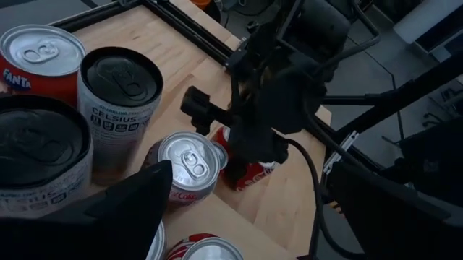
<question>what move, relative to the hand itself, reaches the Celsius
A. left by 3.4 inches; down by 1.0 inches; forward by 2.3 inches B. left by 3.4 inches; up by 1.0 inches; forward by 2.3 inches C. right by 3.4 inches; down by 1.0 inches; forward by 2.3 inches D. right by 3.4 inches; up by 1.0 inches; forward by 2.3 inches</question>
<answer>B. left by 3.4 inches; up by 1.0 inches; forward by 2.3 inches</answer>
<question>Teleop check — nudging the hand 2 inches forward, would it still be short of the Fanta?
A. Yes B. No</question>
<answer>A. Yes</answer>
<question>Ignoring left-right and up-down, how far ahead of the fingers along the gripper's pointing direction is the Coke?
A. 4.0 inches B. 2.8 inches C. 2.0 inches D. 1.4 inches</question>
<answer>B. 2.8 inches</answer>
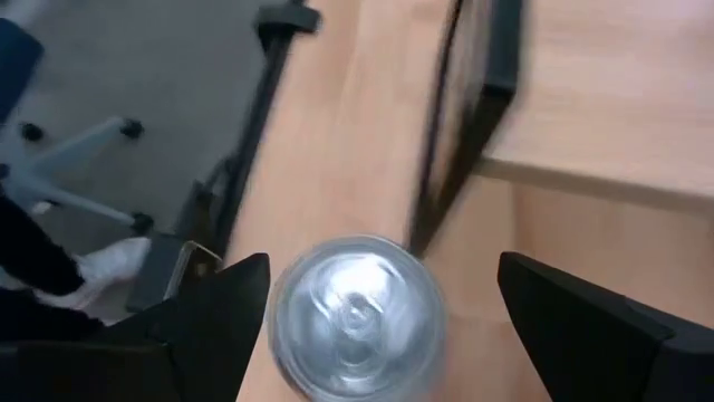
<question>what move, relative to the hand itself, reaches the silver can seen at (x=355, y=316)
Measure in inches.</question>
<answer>Left by 0.4 inches; down by 0.8 inches; forward by 0.0 inches</answer>
